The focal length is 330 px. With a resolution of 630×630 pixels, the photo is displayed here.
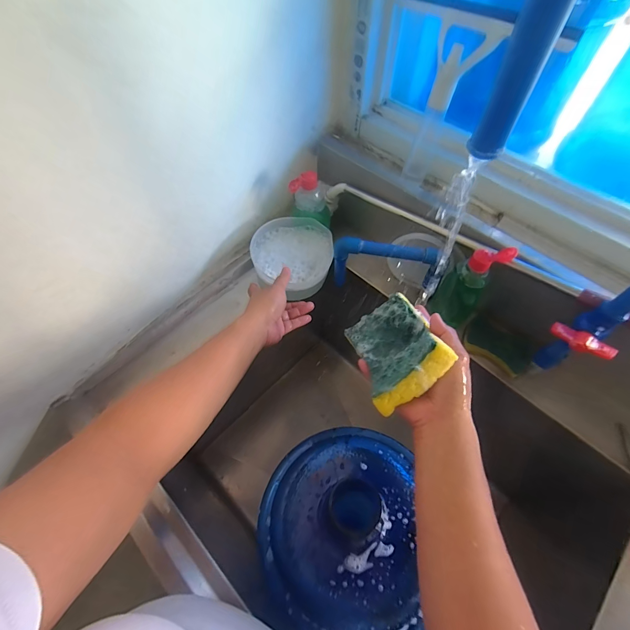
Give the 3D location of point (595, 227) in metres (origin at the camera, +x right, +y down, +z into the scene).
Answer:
(0.401, -0.125, 0.476)

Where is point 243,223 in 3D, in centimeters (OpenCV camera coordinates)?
(-13.3, -17.0, 61.8)

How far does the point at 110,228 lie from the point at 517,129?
69.0 cm

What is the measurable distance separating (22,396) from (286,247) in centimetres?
45.1

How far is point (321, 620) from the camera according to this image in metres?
0.373

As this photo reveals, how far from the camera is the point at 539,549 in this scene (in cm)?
64.6

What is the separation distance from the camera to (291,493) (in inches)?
17.67

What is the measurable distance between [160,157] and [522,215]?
0.545 meters

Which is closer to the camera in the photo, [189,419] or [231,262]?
[189,419]

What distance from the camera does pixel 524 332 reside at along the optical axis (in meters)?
0.536

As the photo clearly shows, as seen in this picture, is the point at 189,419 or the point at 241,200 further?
the point at 241,200

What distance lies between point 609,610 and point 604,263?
0.438 meters

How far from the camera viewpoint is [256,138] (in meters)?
0.528

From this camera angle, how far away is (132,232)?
45.4 cm

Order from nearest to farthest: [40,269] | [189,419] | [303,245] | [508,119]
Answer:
1. [508,119]
2. [189,419]
3. [40,269]
4. [303,245]

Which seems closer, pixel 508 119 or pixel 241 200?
pixel 508 119

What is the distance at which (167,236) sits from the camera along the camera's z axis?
50.2 centimetres

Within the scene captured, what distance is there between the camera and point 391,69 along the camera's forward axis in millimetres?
574

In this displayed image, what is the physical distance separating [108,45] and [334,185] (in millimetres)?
383

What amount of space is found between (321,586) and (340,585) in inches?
0.87

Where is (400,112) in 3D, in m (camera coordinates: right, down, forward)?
(0.158, -0.374, 0.613)

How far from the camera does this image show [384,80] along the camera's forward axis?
0.585 m

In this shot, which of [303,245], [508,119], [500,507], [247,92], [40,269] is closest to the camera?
[508,119]
